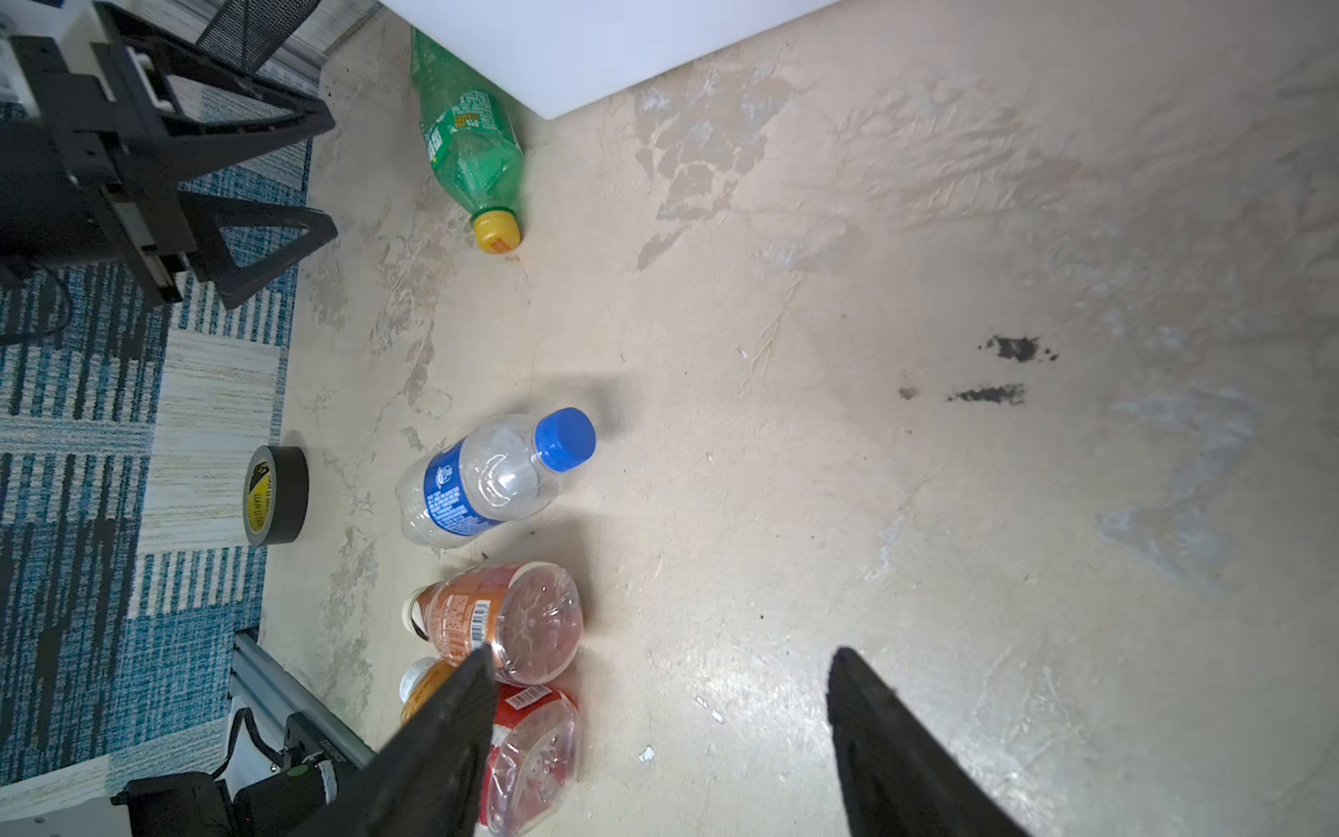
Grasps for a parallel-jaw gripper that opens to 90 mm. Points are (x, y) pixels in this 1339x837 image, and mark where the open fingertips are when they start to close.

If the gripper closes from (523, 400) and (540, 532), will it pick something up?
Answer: Yes

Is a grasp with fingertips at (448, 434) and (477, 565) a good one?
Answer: Yes

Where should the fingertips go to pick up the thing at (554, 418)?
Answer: [[491, 413], [522, 555]]

